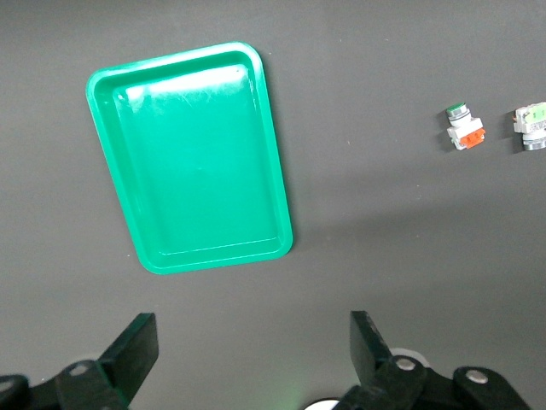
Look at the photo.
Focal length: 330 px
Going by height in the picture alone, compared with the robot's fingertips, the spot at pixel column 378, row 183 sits higher.
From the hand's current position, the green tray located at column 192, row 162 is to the left.
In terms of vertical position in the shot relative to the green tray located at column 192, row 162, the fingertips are further down.
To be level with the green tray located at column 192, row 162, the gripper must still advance 38.1 centimeters.
